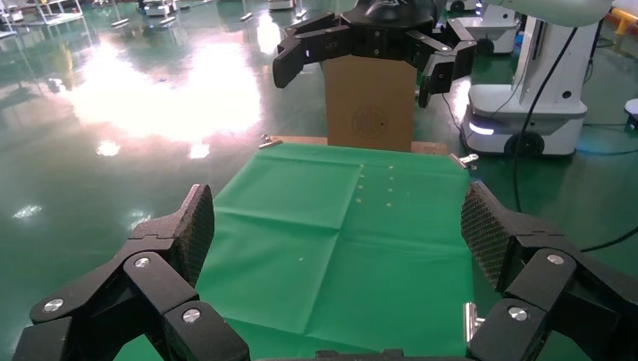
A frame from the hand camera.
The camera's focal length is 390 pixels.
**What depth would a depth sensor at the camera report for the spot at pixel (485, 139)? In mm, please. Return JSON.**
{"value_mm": 2132}

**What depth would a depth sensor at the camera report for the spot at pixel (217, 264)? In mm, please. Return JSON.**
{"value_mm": 748}

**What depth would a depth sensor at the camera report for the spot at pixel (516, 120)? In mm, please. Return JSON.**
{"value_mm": 2095}

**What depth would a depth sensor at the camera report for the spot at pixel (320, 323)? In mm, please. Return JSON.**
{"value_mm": 652}

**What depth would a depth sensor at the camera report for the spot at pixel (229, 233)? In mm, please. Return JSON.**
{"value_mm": 823}

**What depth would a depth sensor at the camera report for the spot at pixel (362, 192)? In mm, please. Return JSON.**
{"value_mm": 961}

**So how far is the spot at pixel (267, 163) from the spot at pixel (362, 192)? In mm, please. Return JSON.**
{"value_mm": 275}

